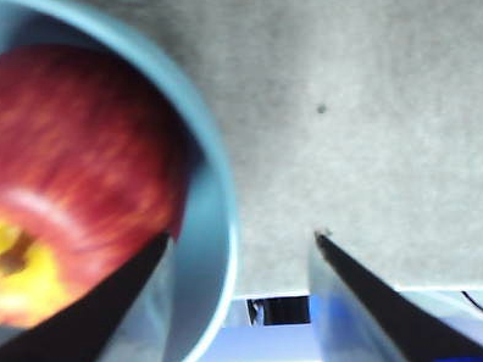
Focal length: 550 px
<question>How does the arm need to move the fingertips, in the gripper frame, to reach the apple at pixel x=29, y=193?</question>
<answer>Left: 45 millimeters / up: 20 millimeters / back: 10 millimeters.</answer>
